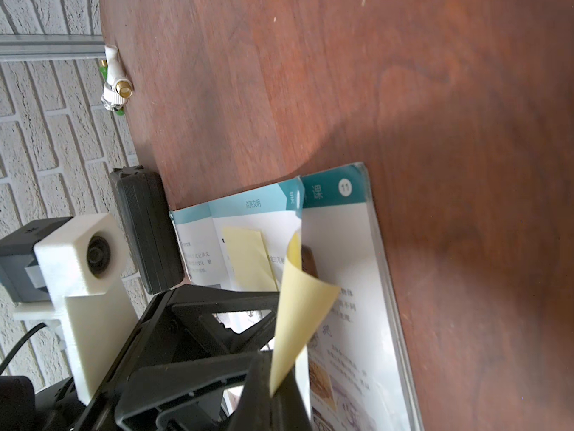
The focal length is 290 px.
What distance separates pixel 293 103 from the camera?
0.13 meters

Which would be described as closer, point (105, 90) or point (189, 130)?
point (189, 130)

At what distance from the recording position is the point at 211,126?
214mm

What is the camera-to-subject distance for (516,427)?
8.7 cm

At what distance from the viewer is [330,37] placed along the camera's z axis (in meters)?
0.10

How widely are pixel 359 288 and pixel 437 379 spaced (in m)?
0.04

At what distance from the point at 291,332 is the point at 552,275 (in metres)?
0.07

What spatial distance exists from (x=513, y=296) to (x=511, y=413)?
3.6 centimetres

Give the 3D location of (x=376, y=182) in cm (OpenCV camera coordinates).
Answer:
(3.1, -1.1, 10.2)

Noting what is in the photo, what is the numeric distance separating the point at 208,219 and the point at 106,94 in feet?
1.30

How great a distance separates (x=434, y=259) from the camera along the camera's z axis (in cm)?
9.3

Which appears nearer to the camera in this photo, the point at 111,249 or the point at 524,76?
the point at 524,76

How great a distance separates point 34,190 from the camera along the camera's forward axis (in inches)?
23.79

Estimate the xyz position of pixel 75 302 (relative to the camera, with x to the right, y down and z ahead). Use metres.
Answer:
(-0.109, 0.042, 0.143)

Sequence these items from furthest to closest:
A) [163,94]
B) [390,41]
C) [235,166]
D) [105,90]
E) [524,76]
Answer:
1. [105,90]
2. [163,94]
3. [235,166]
4. [390,41]
5. [524,76]

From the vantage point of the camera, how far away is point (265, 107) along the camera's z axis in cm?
14.6

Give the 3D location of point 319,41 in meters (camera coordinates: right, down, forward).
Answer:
(0.012, -0.060, 0.106)

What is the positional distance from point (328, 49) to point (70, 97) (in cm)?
77.9

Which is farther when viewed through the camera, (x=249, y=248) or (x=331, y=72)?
(x=249, y=248)

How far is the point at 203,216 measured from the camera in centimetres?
28.3

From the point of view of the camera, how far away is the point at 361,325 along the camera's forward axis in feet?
0.43

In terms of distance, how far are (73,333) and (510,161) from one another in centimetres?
18.9

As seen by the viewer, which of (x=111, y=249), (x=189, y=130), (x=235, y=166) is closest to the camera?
(x=111, y=249)
